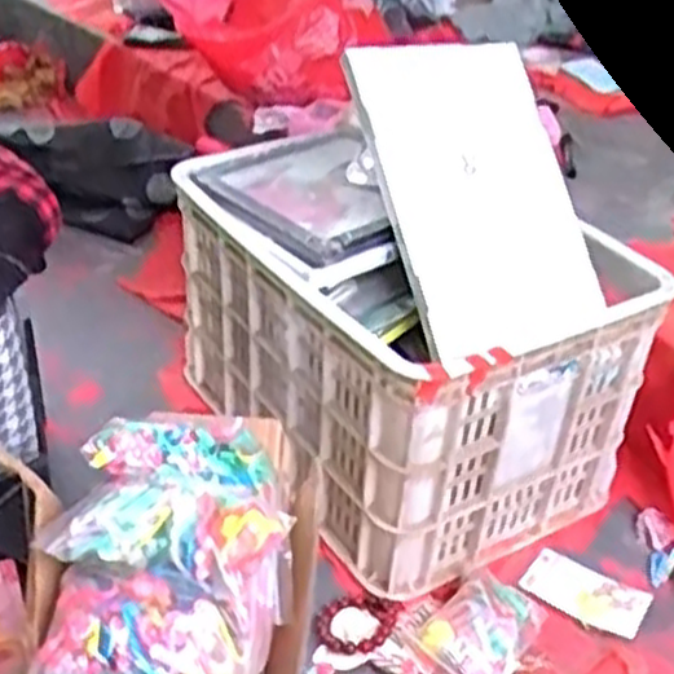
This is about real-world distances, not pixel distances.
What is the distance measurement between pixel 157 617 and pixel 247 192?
0.621m

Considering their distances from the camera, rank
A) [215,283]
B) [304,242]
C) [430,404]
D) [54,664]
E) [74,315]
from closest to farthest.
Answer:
[54,664] < [430,404] < [304,242] < [215,283] < [74,315]

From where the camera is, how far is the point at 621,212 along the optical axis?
145.3cm

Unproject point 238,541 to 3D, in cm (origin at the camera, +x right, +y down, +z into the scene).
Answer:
(-6.5, 13.6, 65.0)

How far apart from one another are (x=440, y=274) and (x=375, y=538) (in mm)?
279

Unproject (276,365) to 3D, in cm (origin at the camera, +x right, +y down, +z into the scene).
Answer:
(-6.8, 3.2, 109.3)

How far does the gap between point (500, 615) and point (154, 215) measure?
3.097ft

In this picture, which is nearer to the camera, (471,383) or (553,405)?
(471,383)

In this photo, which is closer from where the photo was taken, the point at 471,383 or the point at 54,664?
the point at 54,664

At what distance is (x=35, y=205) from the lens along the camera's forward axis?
87.3 cm

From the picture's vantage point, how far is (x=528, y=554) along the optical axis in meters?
1.114

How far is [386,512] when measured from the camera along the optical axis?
98.7cm

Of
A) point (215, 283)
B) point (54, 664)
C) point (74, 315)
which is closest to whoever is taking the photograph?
point (54, 664)

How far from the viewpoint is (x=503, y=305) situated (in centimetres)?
98.6

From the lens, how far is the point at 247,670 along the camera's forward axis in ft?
2.076

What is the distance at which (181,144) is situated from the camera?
175.4cm

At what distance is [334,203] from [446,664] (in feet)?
1.630

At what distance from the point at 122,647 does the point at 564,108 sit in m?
1.318

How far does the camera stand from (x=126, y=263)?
61.92 inches

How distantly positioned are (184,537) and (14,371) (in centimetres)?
26.7

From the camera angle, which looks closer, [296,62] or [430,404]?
[430,404]

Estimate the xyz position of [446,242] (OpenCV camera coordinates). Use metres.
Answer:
(0.111, -0.095, 1.014)

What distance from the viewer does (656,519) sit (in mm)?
1165
